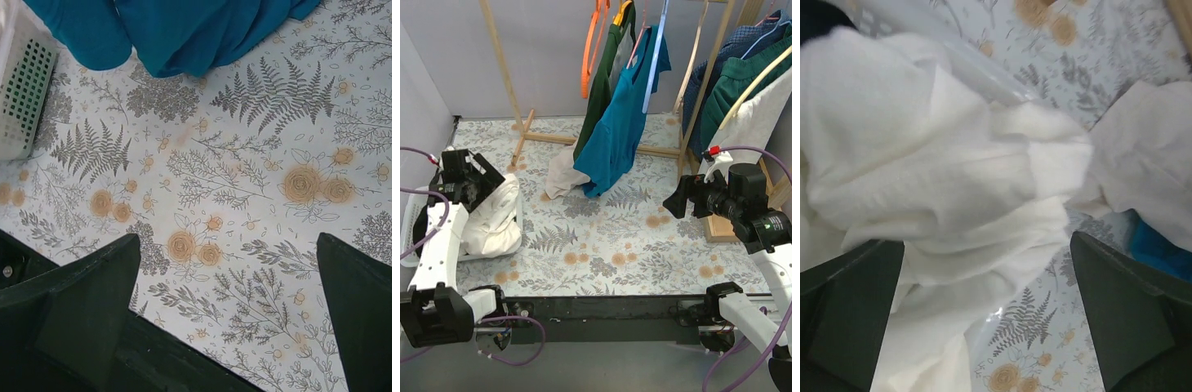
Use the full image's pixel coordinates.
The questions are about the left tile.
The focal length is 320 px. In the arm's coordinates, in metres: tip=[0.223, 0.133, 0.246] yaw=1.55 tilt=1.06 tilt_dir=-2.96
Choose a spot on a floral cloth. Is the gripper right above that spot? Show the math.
Floral cloth: pixel (296, 122)
Going straight down, the gripper lands at: (301, 245)
Error right in the image ≈ -0.001 m
Error up in the image ≈ 0.145 m
Image right, in the arm's axes = (cos(yaw), sin(yaw)) = (cos(1.55), sin(1.55)) = (0.021, 1.000)
Image up, in the arm's axes = (-sin(yaw), cos(yaw)) = (-1.000, 0.021)
Move = error right × image right + error up × image up = -0.001 × (0.021, 1.000) + 0.145 × (-1.000, 0.021) = (-0.145, 0.002) m
New position = tip + move = (0.223, 0.133) + (-0.145, 0.002) = (0.078, 0.135) m
Distance to move = √((-0.145)² + 0.002²) = 0.145 m
Lined up (within 0.02 m)? 0.145 ≥ 0.02, so no
